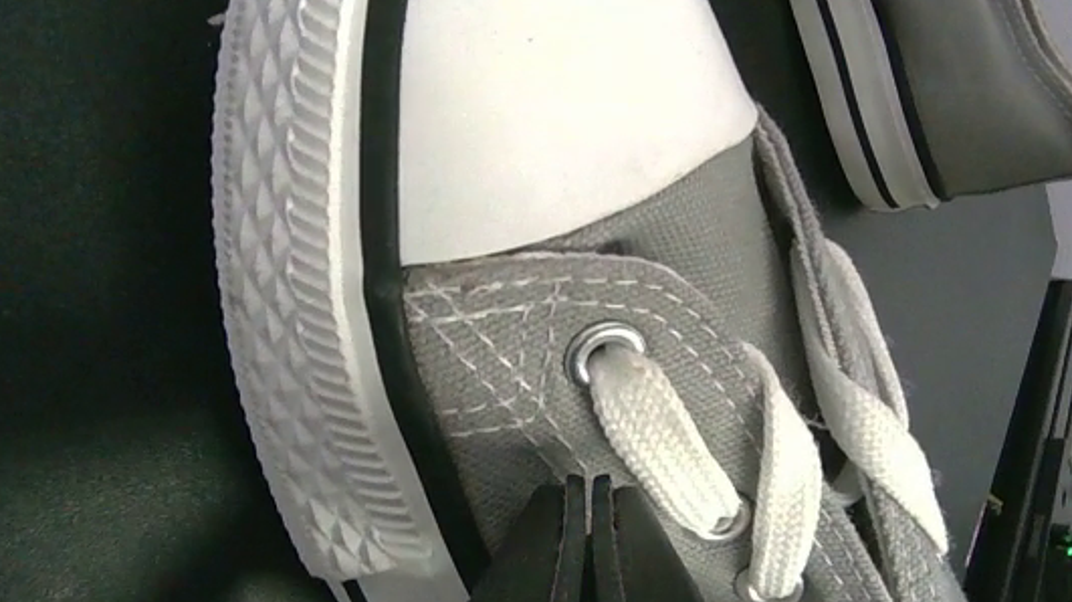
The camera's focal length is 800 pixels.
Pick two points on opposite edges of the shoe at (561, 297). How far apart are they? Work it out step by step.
Actual size ≈ 7.8 cm
Endpoints: (244, 409), (812, 210)
Apparent size = √((812 - 244)² + (409 - 210)²) = 602 px
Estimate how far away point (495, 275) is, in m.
0.084
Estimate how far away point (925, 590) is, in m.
0.108
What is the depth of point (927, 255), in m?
0.325
